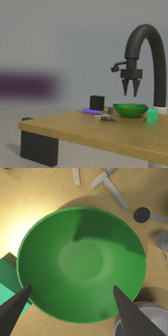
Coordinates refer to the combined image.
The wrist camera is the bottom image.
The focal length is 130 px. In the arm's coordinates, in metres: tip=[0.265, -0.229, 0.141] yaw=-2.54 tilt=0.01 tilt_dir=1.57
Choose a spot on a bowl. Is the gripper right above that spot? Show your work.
Bowl: at (81, 264)
Spot straight below the gripper: (76, 255)
Offset right in the image ≈ 0.007 m
Offset up in the image ≈ -0.016 m
Image right, in the arm's axes = (cos(yaw), sin(yaw)) = (cos(-2.54), sin(-2.54)) = (-0.824, -0.566)
Image up, in the arm's axes = (-sin(yaw), cos(yaw)) = (0.566, -0.824)
Move = offset right × image right + offset up × image up = 0.007 × (-0.824, -0.566) + (-0.016) × (0.566, -0.824) = (-0.015, 0.009) m
Target = tip + move = (0.265, -0.229) + (-0.015, 0.009) = (0.250, -0.220) m
Length of the move = √((-0.015)² + 0.009²) = 0.017 m
Lined up (within 0.02 m)? 0.017 < 0.02, so yes
